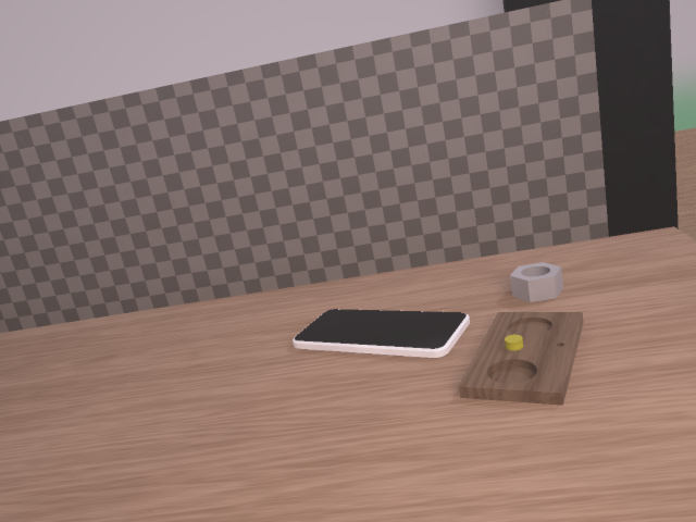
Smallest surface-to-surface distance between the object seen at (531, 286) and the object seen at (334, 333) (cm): 5.7 cm
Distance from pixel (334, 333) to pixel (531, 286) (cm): 17.2 cm
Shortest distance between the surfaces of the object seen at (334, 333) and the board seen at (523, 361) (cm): 2.3 cm
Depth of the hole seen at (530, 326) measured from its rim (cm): 0.4 cm
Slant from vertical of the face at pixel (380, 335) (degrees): 90 degrees
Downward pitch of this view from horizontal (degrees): 17 degrees
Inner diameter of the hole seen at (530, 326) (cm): 3.2 cm
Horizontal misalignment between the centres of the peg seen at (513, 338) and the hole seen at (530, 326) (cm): 3.3 cm
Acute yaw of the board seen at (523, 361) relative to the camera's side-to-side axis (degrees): 64 degrees
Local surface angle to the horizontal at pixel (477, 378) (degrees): 0 degrees
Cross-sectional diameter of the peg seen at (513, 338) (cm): 1.2 cm
